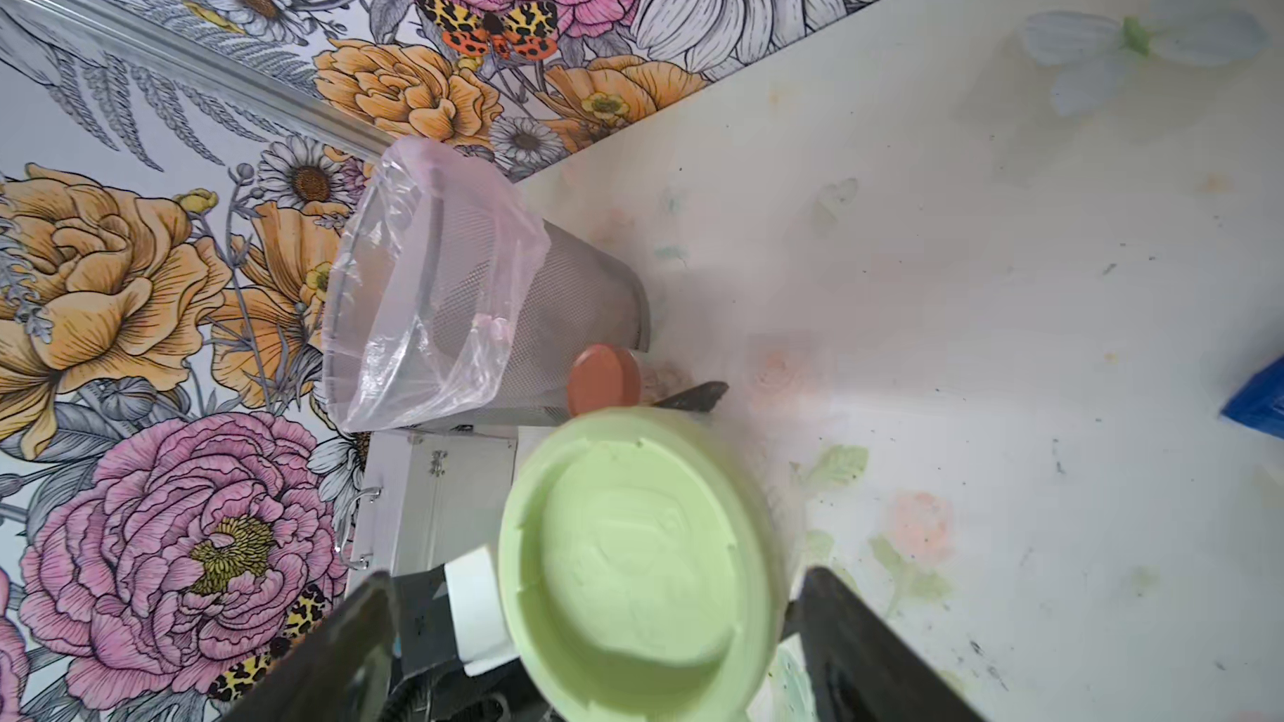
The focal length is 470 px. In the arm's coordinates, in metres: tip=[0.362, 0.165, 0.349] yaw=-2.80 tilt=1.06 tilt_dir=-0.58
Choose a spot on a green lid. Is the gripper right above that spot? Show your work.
Green lid: pixel (643, 594)
Where the gripper would land: (704, 568)
Gap right in the picture: about -0.018 m
Gap up in the picture: about -0.008 m
Picture right, in the arm's axes = (cos(yaw), sin(yaw)) = (cos(-2.80), sin(-2.80)) = (-0.942, -0.335)
Picture up, in the arm's axes = (-sin(yaw), cos(yaw)) = (0.335, -0.942)
Move = gap right * picture right + gap up * picture up = -0.018 * (-0.942, -0.335) + (-0.008) * (0.335, -0.942) = (0.014, 0.014) m
New position = tip + move = (0.362, 0.165) + (0.014, 0.014) = (0.376, 0.179) m
Distance to move = sqrt(0.014^2 + 0.014^2) = 0.01980 m
Lined up (within 0.02 m)? 0.01980 < 0.02, so yes
